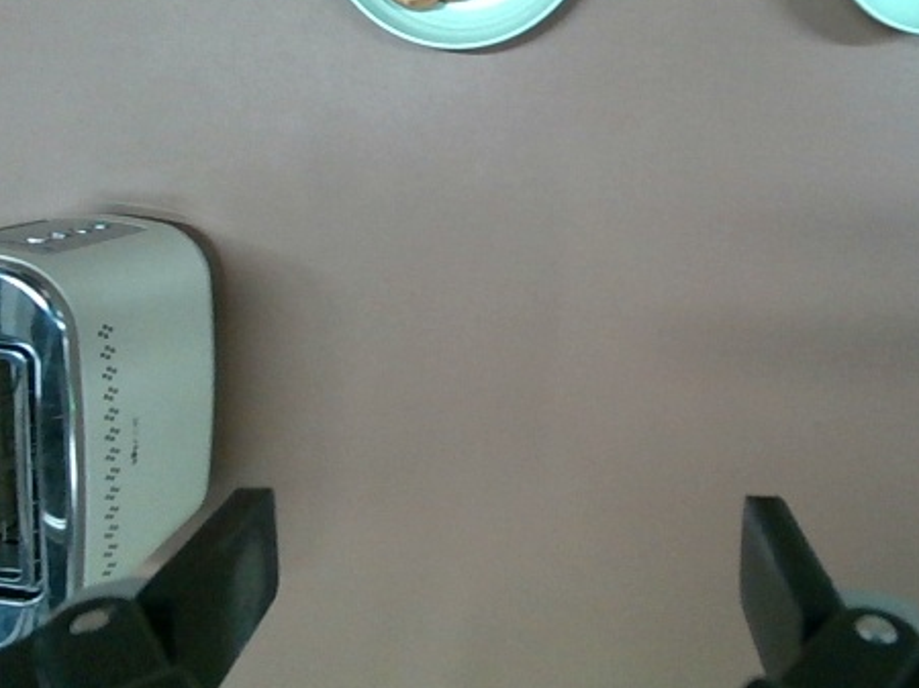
range to the toaster - 450mm
the toaster left/right of gripper - left
